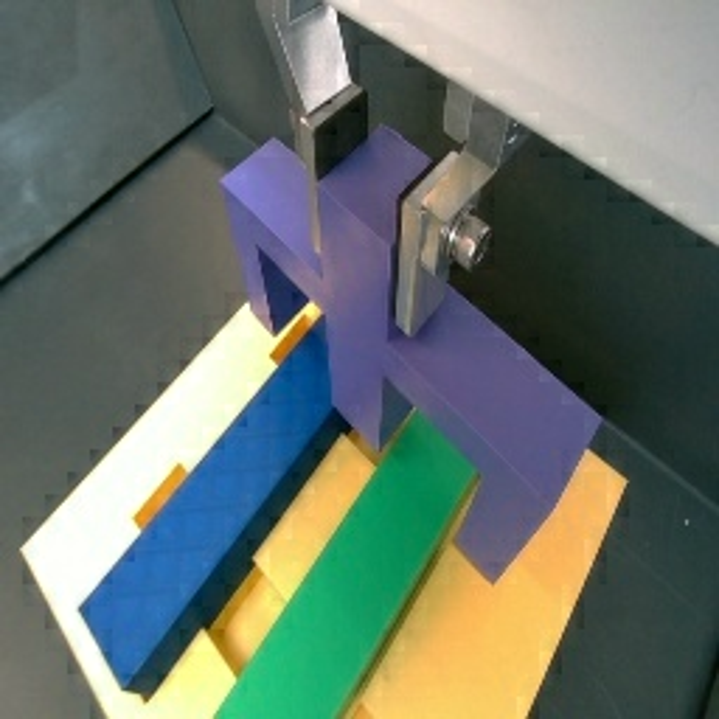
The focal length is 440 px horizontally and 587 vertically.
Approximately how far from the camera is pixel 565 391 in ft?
0.47

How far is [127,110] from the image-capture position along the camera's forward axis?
431mm

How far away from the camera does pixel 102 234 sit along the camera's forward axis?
1.333ft

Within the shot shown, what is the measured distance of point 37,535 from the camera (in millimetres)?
234

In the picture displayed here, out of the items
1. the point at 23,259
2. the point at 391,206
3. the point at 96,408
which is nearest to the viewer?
the point at 391,206

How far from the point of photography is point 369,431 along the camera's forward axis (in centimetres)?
20.3

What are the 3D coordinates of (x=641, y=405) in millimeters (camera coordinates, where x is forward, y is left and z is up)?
(282, -189, -23)

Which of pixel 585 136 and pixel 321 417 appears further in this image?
pixel 321 417

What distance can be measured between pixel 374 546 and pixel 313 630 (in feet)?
0.12

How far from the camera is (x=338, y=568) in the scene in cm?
19.4

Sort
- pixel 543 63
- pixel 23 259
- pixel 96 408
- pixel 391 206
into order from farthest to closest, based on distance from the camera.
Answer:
pixel 23 259 → pixel 96 408 → pixel 391 206 → pixel 543 63

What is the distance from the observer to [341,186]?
0.14 meters

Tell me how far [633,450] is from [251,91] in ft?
1.29

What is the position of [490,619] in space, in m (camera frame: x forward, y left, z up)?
(0.206, -0.066, -0.093)

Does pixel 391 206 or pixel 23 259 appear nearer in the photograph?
pixel 391 206

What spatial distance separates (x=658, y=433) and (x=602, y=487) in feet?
0.28

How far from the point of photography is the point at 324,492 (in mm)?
235

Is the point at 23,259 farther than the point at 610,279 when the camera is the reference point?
Yes

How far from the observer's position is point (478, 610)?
20.8cm

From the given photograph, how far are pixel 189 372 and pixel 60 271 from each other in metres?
0.21

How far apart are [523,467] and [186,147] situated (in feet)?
1.43

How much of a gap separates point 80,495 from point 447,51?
0.842ft

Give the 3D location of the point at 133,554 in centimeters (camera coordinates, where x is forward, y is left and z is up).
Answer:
(19.9, 10.0, -6.7)
